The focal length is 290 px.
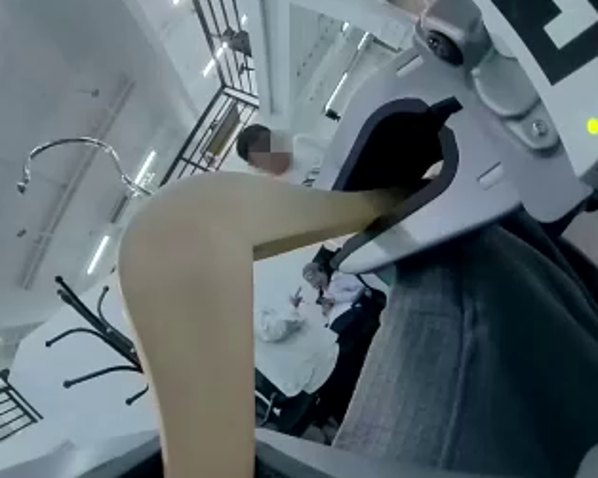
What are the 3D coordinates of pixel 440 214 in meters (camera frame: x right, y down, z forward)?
(0.066, -0.012, 0.138)

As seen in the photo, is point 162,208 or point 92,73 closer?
point 162,208

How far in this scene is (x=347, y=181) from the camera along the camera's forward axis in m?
0.175

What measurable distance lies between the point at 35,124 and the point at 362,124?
568.6 centimetres

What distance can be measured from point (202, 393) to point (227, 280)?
0.041m

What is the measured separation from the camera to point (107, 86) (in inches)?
175.62

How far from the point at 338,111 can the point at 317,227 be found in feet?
20.610

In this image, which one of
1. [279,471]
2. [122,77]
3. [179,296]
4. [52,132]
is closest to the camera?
[279,471]

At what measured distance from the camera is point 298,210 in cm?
13.2

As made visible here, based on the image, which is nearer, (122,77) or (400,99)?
(400,99)

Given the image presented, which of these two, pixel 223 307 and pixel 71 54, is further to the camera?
pixel 71 54

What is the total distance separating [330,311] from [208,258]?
8.450 ft

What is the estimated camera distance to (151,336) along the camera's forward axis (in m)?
0.081

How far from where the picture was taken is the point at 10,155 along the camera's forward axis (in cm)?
315.0

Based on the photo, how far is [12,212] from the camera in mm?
3531

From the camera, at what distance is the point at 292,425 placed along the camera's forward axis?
7.110 ft

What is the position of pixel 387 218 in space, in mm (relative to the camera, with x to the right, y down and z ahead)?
(47, -11, 160)

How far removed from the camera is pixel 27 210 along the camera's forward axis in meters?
3.877

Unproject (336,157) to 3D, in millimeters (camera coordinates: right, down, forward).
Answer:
(23, -49, 180)

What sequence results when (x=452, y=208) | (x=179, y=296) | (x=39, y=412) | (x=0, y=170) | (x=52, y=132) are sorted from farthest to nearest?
(x=52, y=132), (x=0, y=170), (x=39, y=412), (x=452, y=208), (x=179, y=296)

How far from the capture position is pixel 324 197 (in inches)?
5.69

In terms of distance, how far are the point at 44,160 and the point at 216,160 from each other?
3244mm

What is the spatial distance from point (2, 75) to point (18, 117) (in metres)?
0.750
